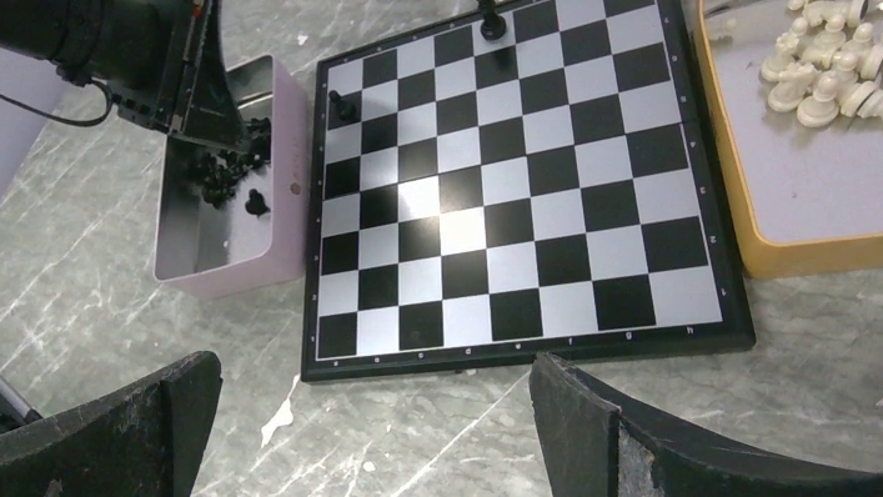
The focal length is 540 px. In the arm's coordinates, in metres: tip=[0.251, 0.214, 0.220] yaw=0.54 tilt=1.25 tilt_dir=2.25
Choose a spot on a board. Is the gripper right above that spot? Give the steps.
Board: pixel (522, 231)
Going straight down, the gripper lands at: (519, 436)
Error right in the image: about 0.015 m
Error up in the image: about 0.128 m
Image right, in the arm's axes = (cos(yaw), sin(yaw)) = (cos(0.54), sin(0.54)) = (0.858, 0.514)
Image up, in the arm's axes = (-sin(yaw), cos(yaw)) = (-0.514, 0.858)
Move = error right * image right + error up * image up = 0.015 * (0.858, 0.514) + 0.128 * (-0.514, 0.858) = (-0.053, 0.118) m
Goal = tip + move = (0.251, 0.214) + (-0.053, 0.118) = (0.198, 0.332) m
Distance to move = sqrt((-0.053)^2 + 0.118^2) = 0.129 m
Lined up (within 0.02 m)? 0.129 >= 0.02, so no
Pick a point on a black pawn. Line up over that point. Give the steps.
Black pawn: pixel (346, 106)
Going straight down, the gripper lands at: (519, 436)
Error right in the image: about -0.115 m
Error up in the image: about 0.263 m
Image right, in the arm's axes = (cos(yaw), sin(yaw)) = (cos(0.54), sin(0.54)) = (0.858, 0.514)
Image up, in the arm's axes = (-sin(yaw), cos(yaw)) = (-0.514, 0.858)
Move = error right * image right + error up * image up = -0.115 * (0.858, 0.514) + 0.263 * (-0.514, 0.858) = (-0.234, 0.167) m
Goal = tip + move = (0.251, 0.214) + (-0.234, 0.167) = (0.017, 0.381) m
Distance to move = sqrt((-0.234)^2 + 0.167^2) = 0.287 m
Lined up before moving (within 0.02 m)? 0.287 >= 0.02, so no
